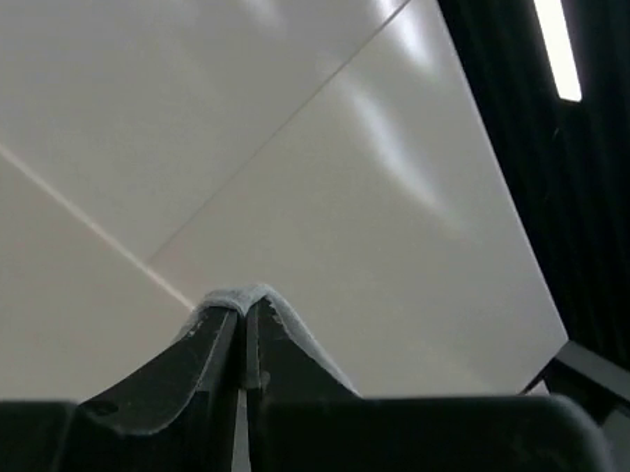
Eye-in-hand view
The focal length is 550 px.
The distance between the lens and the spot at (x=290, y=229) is 91 centimeters.
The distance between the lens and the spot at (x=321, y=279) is 100 centimeters.
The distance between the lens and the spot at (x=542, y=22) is 282 centimeters.
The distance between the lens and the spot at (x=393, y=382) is 126 centimeters.
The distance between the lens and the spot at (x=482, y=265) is 128 centimeters.
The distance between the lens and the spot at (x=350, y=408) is 3 centimeters.
